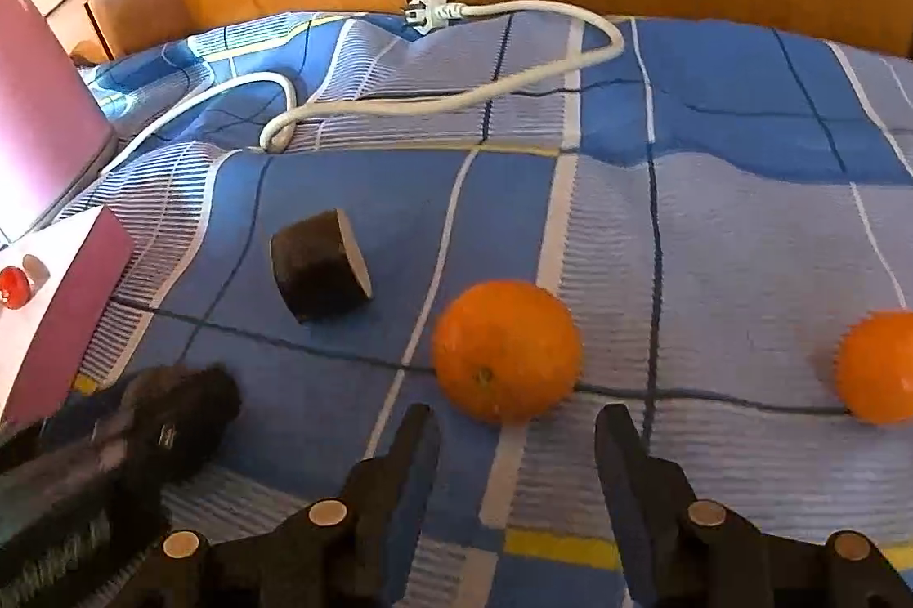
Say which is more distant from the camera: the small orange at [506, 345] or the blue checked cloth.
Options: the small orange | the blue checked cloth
the blue checked cloth

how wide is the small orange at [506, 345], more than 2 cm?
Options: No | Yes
Yes

